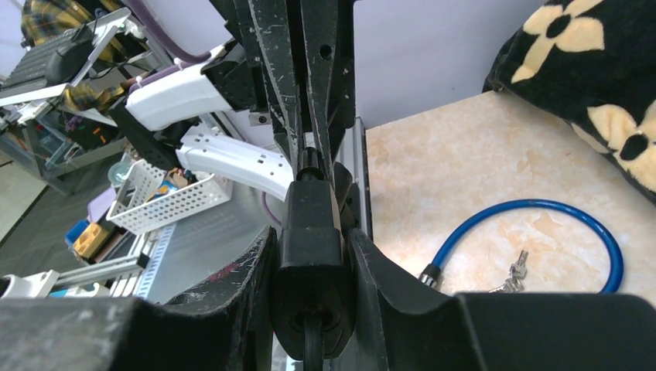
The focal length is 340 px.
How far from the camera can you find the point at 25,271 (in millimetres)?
2451

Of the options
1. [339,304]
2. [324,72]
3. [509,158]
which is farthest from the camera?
[509,158]

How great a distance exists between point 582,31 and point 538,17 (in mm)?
88

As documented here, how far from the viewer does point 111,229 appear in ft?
6.756

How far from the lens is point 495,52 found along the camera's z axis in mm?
655

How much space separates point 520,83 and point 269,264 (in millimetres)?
545

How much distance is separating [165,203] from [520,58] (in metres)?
0.745

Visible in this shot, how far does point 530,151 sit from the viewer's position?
534mm

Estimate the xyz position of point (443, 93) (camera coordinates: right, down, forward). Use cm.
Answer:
(25.1, -20.5, 72.7)

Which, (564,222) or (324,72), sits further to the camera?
(564,222)

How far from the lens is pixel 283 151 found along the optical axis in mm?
223

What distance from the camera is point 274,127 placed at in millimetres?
236

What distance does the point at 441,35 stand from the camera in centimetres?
63.6

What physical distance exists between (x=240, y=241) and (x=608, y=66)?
0.629 meters

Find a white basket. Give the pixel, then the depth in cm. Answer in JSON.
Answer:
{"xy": [162, 201], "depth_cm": 74.0}

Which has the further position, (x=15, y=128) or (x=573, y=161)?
(x=15, y=128)

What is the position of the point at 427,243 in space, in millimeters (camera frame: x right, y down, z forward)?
(150, 84, 505)

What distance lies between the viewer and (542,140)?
0.538m
